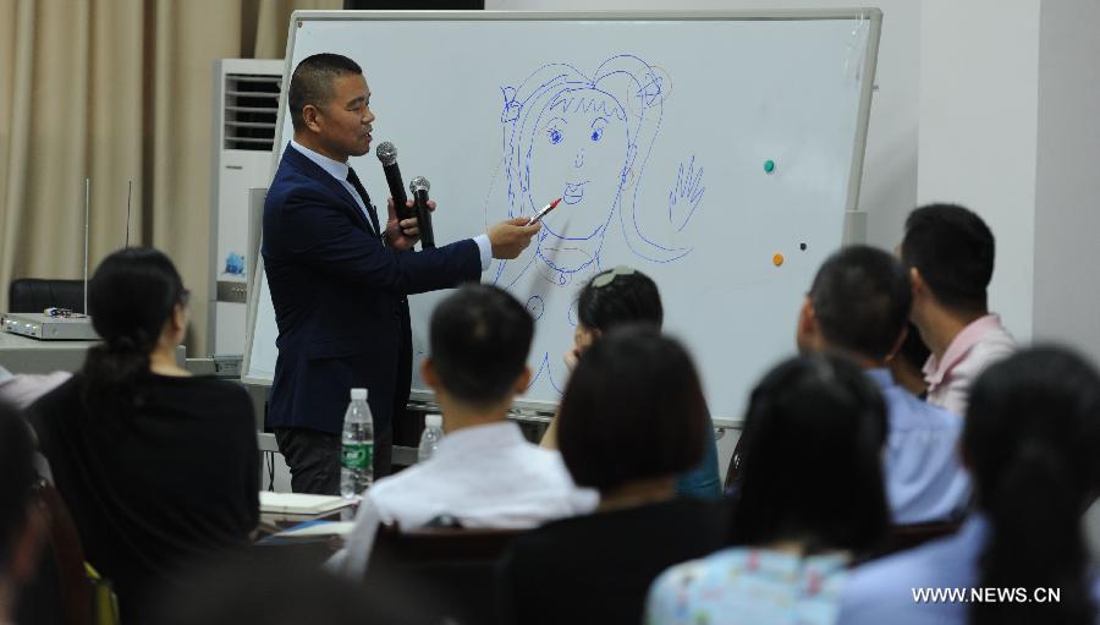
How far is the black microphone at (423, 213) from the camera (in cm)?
751.0
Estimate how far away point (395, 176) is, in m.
7.516
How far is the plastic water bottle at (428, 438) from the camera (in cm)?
668.4
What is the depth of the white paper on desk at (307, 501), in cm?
565.2
